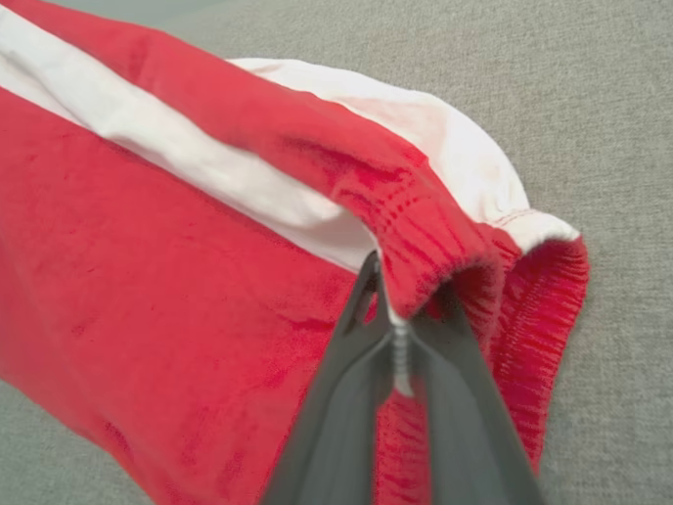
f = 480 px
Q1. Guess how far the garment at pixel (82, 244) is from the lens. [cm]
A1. 17 centimetres.

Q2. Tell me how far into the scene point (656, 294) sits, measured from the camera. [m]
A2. 0.14 metres.

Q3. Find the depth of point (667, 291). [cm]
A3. 14 centimetres.

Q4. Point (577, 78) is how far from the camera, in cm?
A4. 19 centimetres.

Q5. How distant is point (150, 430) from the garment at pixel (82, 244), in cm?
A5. 7 centimetres.

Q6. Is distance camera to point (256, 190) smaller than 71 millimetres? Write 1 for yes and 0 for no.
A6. 0

